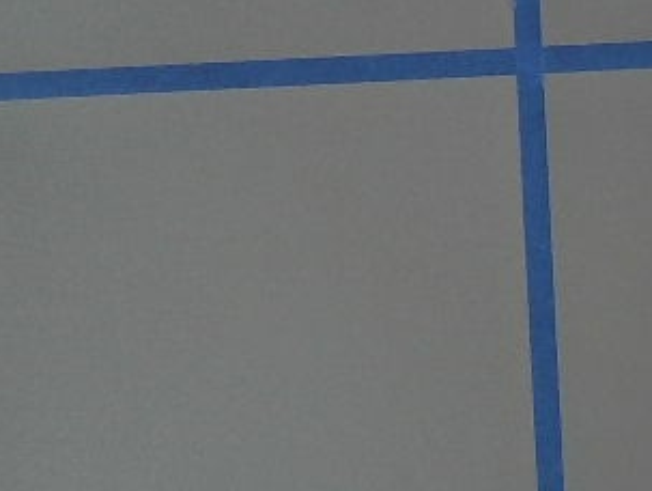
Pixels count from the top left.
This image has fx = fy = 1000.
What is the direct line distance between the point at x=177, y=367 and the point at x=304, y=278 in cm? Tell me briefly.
roughly 5.6 cm
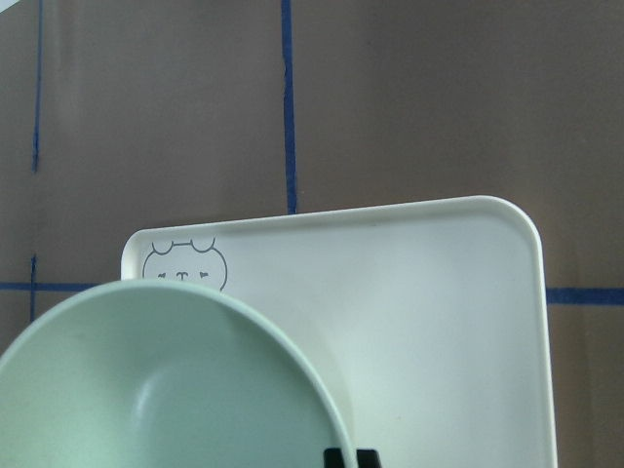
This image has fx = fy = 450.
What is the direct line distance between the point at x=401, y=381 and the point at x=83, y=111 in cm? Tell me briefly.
roughly 46.1 cm
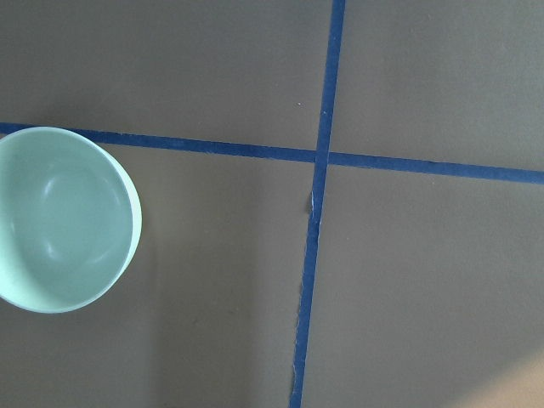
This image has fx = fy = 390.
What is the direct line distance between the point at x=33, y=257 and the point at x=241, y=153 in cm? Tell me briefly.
roughly 19.6 cm
